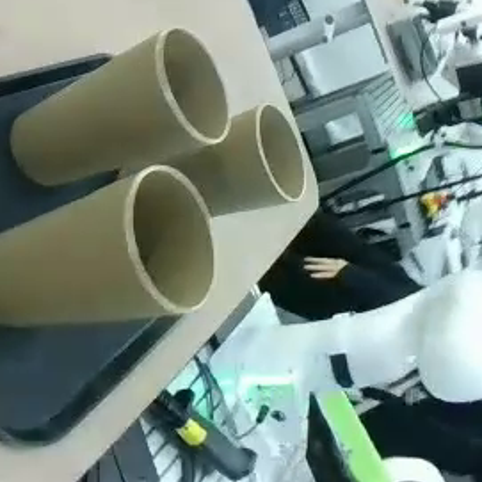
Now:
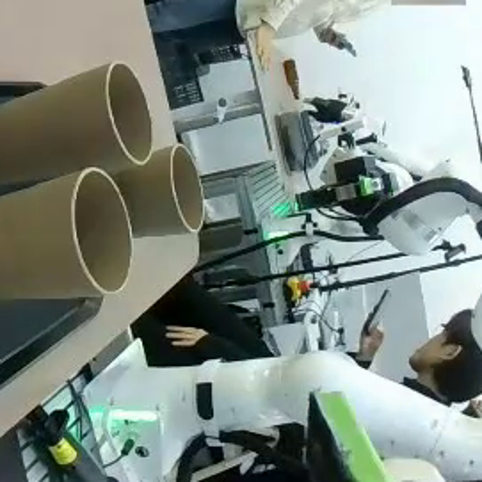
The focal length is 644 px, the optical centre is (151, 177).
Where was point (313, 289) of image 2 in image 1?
[450, 200]
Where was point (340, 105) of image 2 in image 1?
[452, 4]
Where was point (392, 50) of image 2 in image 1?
out of view
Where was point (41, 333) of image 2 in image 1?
[144, 326]
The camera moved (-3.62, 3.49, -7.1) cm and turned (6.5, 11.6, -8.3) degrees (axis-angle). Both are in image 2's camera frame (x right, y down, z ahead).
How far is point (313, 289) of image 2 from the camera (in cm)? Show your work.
Same point in image 1: (450, 200)
Lens distortion: too large to triangulate
Estimated depth ≈ 270.3 cm
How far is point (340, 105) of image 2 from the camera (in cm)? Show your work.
Same point in image 1: (452, 4)
Lens distortion: too large to triangulate
Estimated depth ≈ 247.8 cm
